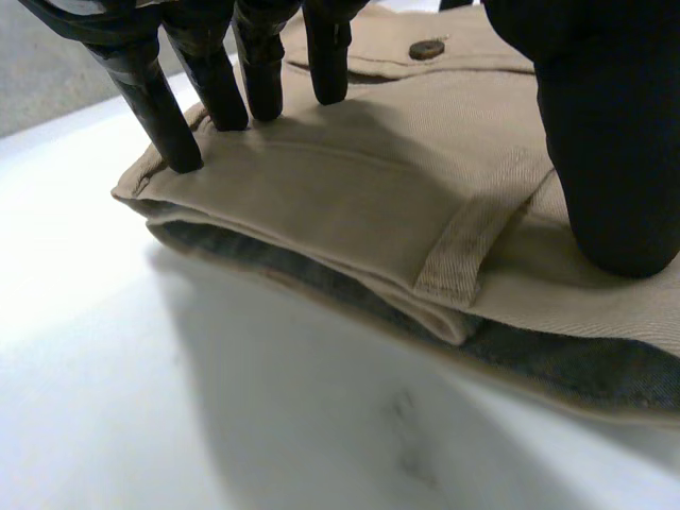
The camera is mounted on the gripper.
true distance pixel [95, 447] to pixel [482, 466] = 20.7 cm
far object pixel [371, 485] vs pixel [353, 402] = pixel [353, 402]
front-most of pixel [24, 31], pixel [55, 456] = pixel [55, 456]
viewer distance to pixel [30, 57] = 54.3 cm
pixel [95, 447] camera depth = 23.0 cm
